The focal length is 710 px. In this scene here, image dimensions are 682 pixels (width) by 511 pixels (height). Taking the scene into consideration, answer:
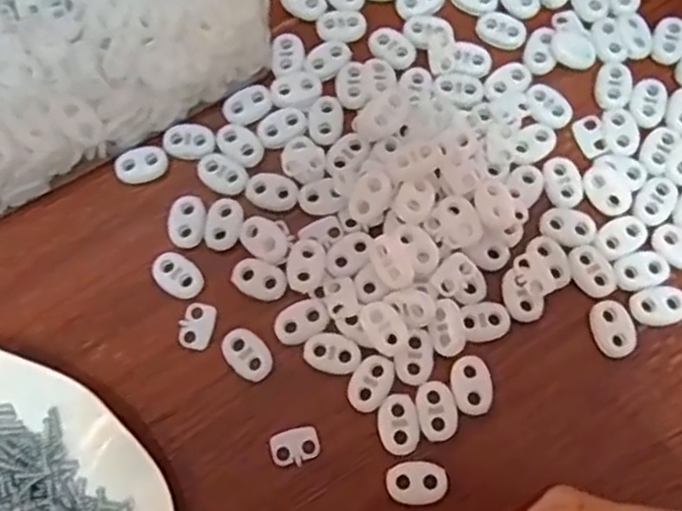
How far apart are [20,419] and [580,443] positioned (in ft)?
0.70

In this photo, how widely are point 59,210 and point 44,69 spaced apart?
0.06 meters

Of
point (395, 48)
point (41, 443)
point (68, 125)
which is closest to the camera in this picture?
point (41, 443)

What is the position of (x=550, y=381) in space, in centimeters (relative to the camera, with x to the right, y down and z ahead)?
(8.3, 5.0, 28.1)

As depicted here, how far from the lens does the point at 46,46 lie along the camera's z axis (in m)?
0.31

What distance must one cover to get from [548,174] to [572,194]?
13mm

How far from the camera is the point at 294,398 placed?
28.2 cm

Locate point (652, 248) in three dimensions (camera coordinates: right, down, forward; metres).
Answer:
(0.129, -0.003, 0.295)

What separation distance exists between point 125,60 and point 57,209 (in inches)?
2.83

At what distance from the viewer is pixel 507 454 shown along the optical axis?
0.894ft

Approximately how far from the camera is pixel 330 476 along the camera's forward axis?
0.27 m

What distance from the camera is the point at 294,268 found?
0.961 feet

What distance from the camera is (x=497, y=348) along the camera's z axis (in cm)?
28.4

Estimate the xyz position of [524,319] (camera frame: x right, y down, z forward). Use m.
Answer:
(0.074, 0.026, 0.287)

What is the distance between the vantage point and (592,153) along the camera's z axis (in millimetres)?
309

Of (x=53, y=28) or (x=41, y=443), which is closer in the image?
(x=41, y=443)

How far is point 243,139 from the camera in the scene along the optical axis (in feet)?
1.03

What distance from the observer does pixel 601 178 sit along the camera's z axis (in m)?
0.30

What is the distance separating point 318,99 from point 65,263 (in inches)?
5.20

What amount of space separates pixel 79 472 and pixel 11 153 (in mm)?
126

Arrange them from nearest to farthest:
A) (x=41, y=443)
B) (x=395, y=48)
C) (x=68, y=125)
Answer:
(x=41, y=443), (x=68, y=125), (x=395, y=48)

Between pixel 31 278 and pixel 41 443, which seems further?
pixel 31 278
